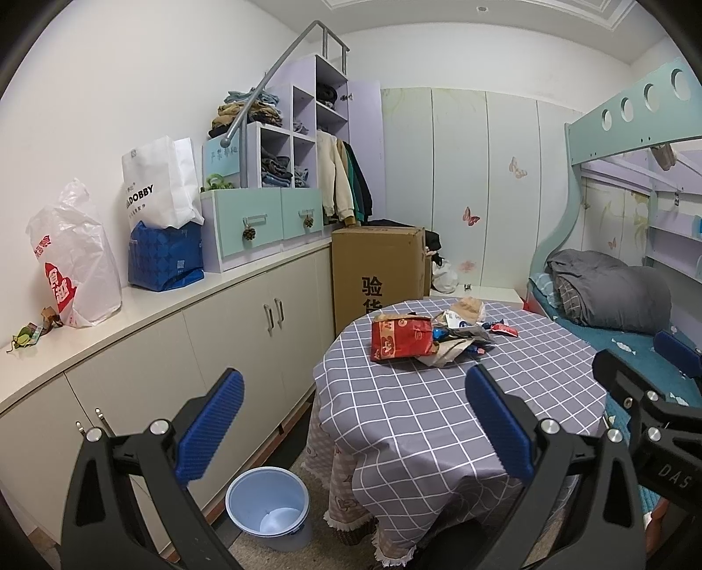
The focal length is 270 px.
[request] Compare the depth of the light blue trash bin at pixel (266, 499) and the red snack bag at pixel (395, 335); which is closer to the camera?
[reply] The red snack bag is closer to the camera.
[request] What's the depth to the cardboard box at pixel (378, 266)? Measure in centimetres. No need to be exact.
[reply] It's roughly 130 centimetres from the lens.
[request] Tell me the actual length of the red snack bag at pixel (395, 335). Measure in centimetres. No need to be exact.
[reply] 11 centimetres, roughly.
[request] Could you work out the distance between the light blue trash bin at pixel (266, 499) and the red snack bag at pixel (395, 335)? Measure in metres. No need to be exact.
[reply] roughly 0.77 metres
